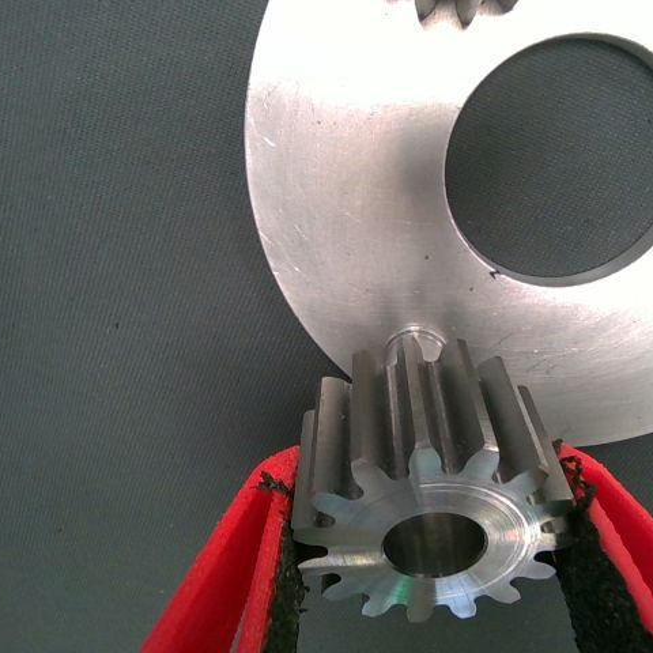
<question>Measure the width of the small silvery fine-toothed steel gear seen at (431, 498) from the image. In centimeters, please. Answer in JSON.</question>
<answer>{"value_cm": 4.2}</answer>
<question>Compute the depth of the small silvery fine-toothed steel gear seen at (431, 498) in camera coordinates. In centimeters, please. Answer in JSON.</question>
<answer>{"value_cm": 7.4}</answer>
